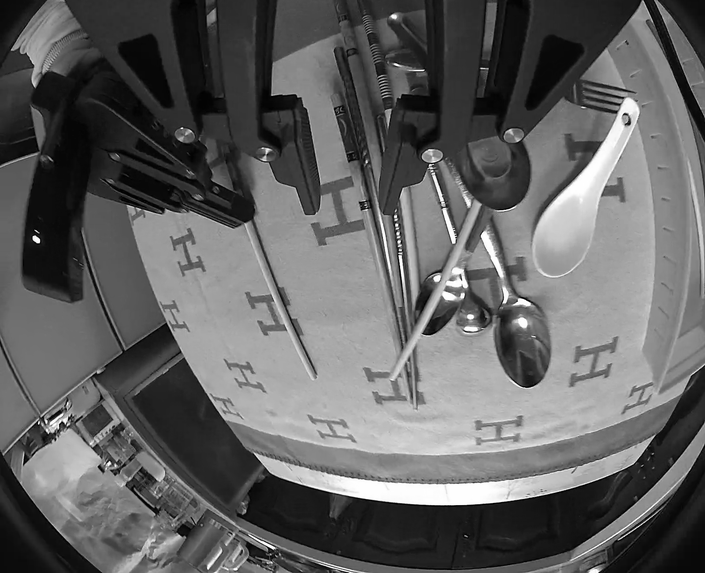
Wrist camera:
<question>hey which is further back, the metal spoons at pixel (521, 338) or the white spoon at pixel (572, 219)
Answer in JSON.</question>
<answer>{"answer": "metal spoons"}</answer>
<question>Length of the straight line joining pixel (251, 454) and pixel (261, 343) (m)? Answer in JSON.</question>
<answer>{"answer_m": 0.839}</answer>
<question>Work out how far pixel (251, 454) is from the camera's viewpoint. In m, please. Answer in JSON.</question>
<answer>{"answer_m": 0.771}</answer>
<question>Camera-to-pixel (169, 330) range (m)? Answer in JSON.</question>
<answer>{"answer_m": 0.652}</answer>
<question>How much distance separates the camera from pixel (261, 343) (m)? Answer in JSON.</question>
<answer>{"answer_m": 0.245}</answer>
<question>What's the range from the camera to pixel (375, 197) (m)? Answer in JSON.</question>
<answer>{"answer_m": 0.161}</answer>
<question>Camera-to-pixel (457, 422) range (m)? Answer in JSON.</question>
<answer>{"answer_m": 0.207}</answer>
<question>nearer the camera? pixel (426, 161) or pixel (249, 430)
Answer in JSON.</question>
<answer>{"answer": "pixel (426, 161)"}</answer>
